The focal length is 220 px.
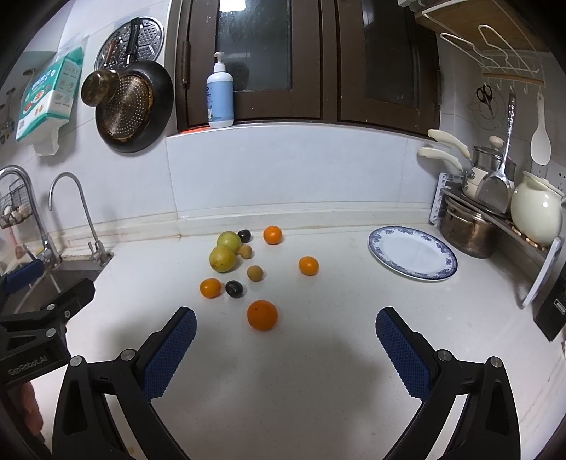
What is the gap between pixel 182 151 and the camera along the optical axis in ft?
1.334

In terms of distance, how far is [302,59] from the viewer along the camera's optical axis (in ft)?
1.254

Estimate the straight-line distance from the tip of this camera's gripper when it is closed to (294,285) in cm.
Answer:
22.0

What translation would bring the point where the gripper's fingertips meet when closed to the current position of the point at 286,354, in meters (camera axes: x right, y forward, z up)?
(-0.001, 0.108, -0.097)

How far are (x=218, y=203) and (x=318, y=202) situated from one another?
23.5cm

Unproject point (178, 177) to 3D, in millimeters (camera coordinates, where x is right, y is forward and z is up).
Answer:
(-244, 435, 148)

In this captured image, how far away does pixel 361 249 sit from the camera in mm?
437

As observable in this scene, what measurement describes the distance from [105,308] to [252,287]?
0.274 meters

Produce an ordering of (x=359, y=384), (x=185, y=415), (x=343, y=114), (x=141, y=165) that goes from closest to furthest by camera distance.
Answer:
1. (x=185, y=415)
2. (x=359, y=384)
3. (x=141, y=165)
4. (x=343, y=114)

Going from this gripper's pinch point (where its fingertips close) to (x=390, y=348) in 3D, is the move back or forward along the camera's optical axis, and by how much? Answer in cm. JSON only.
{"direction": "back", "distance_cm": 4.6}

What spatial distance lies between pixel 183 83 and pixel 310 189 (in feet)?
1.329

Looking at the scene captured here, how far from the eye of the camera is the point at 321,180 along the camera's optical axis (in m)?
0.482

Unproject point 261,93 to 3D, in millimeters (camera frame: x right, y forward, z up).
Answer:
(-57, 420, 347)

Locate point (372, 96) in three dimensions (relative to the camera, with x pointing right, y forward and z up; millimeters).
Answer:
(223, 438, 378)

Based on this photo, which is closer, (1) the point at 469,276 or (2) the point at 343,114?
(1) the point at 469,276

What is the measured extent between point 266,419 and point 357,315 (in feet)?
0.614

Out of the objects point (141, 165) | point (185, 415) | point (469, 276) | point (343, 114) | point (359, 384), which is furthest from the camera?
point (343, 114)

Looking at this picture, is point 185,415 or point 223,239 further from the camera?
point 223,239

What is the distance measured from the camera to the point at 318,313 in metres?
0.294

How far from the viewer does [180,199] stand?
18.19 inches

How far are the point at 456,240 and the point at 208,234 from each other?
0.617m

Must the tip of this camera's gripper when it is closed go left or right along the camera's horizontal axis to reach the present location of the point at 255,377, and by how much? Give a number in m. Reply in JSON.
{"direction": "left", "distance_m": 0.036}

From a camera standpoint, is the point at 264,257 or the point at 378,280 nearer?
the point at 378,280

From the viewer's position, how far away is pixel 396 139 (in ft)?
1.446

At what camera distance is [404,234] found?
0.482 m

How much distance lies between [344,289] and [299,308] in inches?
3.25

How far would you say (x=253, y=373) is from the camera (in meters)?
0.213
